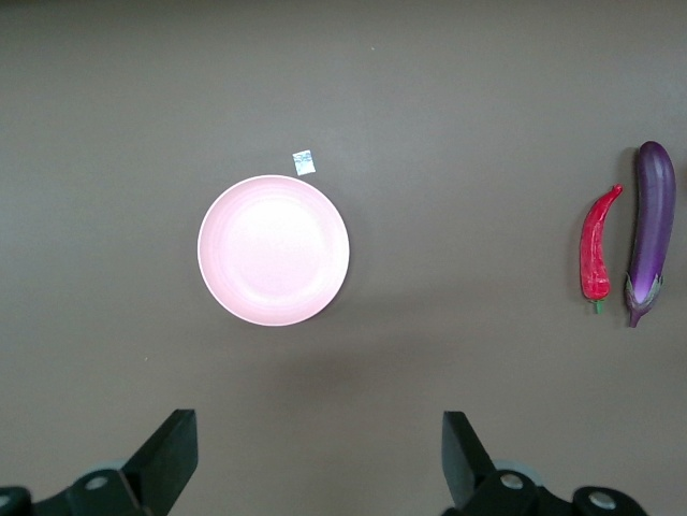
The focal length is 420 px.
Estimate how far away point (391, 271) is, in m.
0.57
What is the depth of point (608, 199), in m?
0.56
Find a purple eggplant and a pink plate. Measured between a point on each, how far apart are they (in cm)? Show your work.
Purple eggplant: at (655, 167), depth ≈ 53.2 cm
Pink plate: at (273, 239), depth ≈ 55.4 cm
Gap in the image plane ≈ 50.4 cm
Depth gap = 55.4 - 53.2 = 2.2 cm
Total distance = sqrt(gap in the image plane^2 + depth gap^2) = sqrt(50.4^2 + 2.2^2) = 50.4 cm
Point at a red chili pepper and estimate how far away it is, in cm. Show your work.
Position in the image: (593, 268)
Opposite edges: (591, 300), (603, 196)
Apparent size = sqrt((603 - 591)^2 + (300 - 196)^2) = 105 px
True size ≈ 14.3 cm
Distance = focal length * true size / apparent size = 420 * 14.3 / 105 = 57.2 cm
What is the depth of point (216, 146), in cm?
54.7
